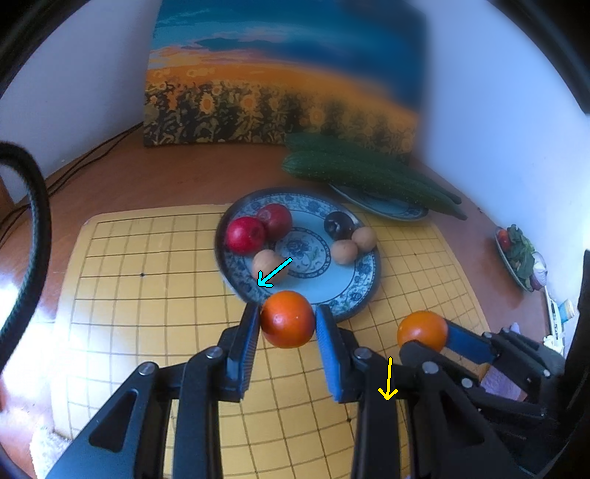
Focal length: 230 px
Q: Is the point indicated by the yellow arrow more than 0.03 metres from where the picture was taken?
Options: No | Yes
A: Yes
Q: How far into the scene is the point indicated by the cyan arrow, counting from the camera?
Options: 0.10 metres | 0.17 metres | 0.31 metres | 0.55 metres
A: 0.17 metres
